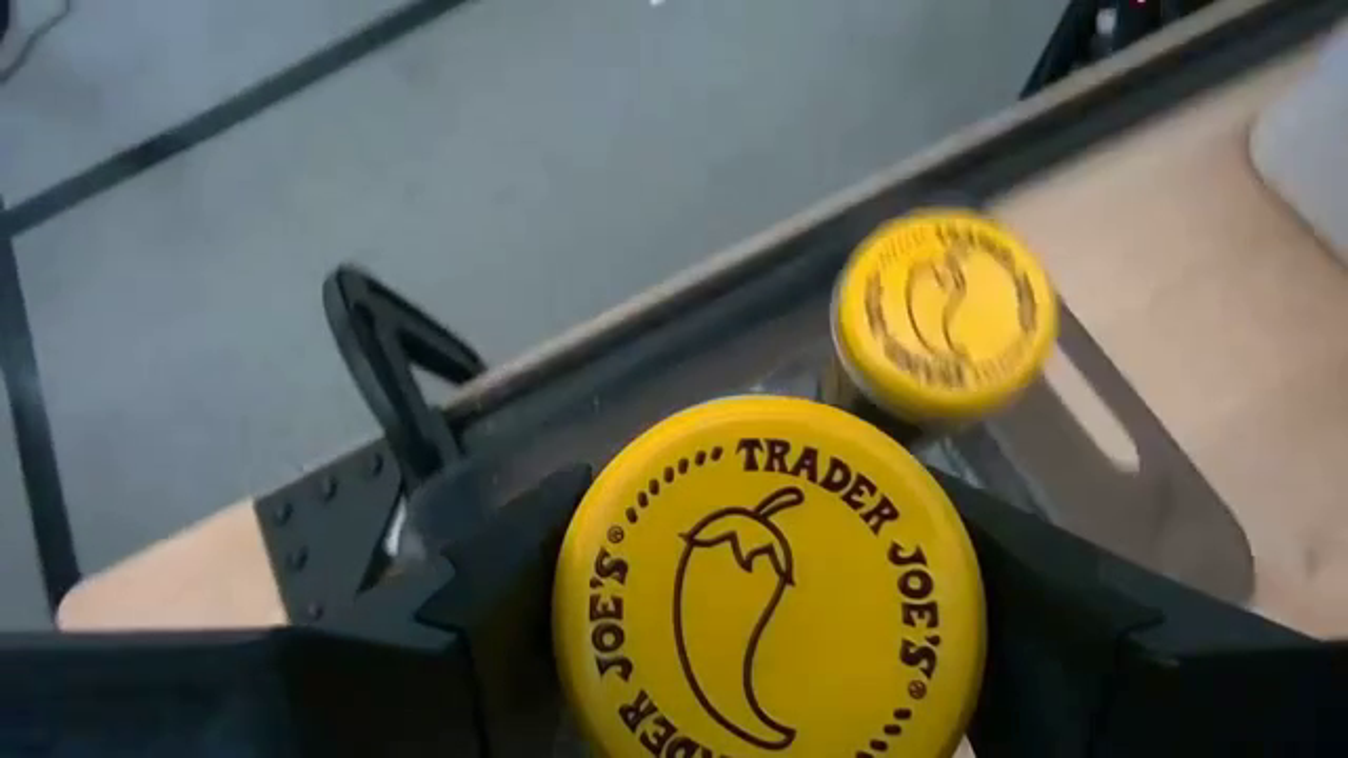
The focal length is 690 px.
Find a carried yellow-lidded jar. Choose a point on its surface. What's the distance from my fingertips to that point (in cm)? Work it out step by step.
Where the fingertips would meet: pixel (743, 505), depth: about 11.0 cm
Carried yellow-lidded jar: pixel (769, 632), depth: about 7.3 cm
Ahead = object depth - fingertip depth = 7.3 - 11.0 = -3.7 cm
Right of the fingertips: about 0.0 cm
Down from the fingertips: about 0.7 cm
Total distance = sqrt(ahead^2 + right^2 + down^2) = sqrt((-3.7)^2 + 0.0^2 + 0.7^2) = 3.8 cm
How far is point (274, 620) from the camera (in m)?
0.262
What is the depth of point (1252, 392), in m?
0.245
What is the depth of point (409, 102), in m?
1.335
